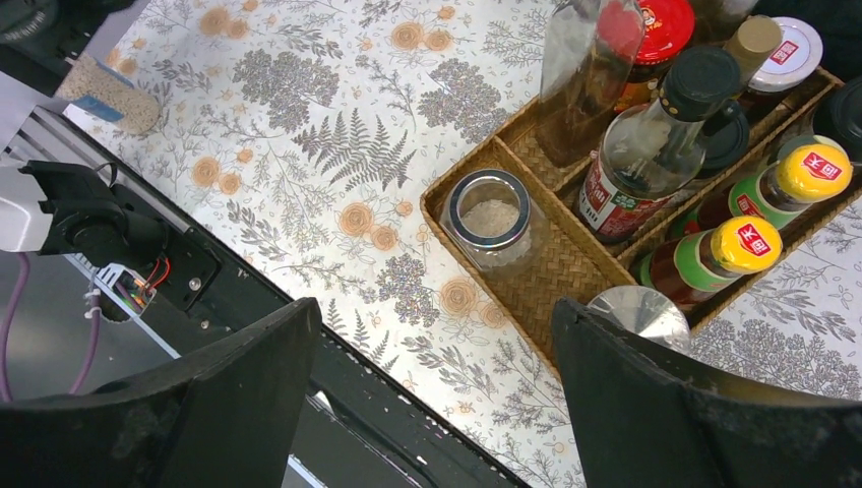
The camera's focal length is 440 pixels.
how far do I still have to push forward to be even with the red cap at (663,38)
around 10.1 inches
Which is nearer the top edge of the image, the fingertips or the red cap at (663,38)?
the red cap at (663,38)
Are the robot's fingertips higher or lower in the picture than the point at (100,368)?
higher
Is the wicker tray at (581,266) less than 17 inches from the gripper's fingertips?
yep
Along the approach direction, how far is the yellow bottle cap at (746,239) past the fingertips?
around 3.2 inches
